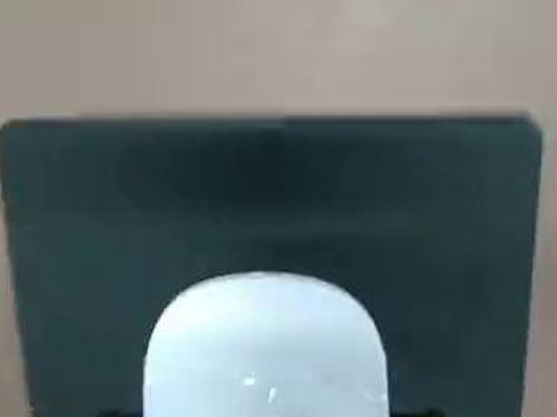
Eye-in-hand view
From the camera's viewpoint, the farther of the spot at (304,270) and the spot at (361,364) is the spot at (304,270).
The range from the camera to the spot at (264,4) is 8.9 inches.
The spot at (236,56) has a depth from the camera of 9.1 inches.
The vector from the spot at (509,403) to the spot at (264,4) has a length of 7.2 inches.
